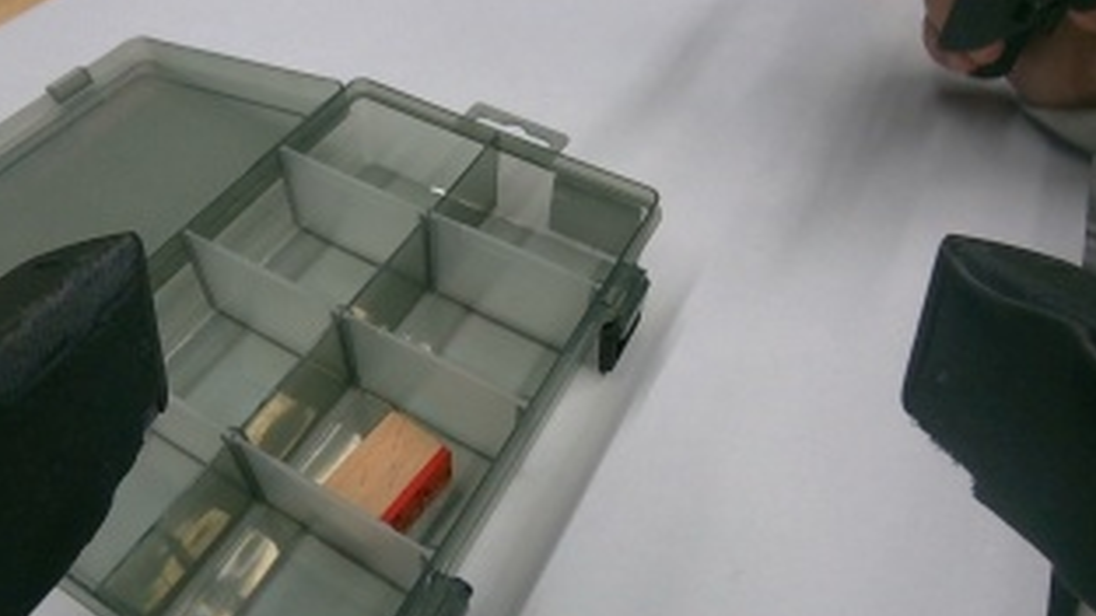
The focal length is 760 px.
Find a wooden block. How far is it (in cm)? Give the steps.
Location: (393, 474)
Endpoints: (362, 445), (427, 502)
Apparent span = √((427 − 362)² + (502 − 445)²) = 86 px
Physical span ≈ 2.6 cm
Depth = focal length × physical span ÷ apparent span = 760 × 2.6 ÷ 86 = 23.0 cm
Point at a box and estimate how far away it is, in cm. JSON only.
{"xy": [334, 316], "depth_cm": 22.9}
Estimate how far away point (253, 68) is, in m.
0.333
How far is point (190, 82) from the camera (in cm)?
34.9
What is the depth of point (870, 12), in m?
0.422
